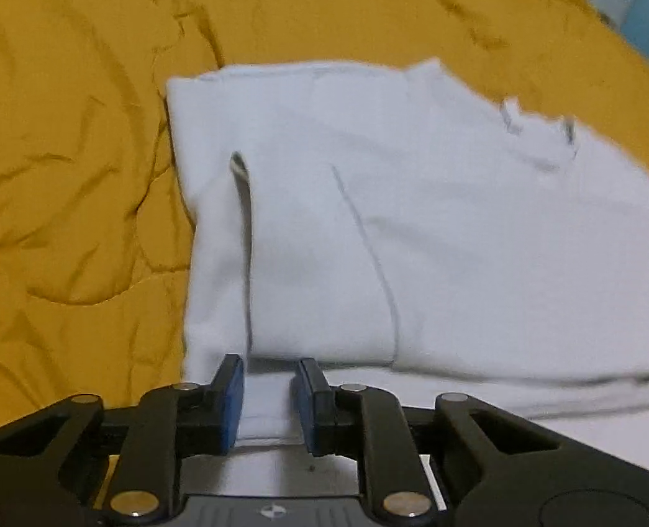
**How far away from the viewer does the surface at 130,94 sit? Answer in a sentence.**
Its depth is about 23.2 centimetres.

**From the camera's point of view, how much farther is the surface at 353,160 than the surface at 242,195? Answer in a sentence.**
My estimate is 3.2 centimetres.

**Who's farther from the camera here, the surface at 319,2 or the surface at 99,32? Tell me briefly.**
Farther: the surface at 319,2

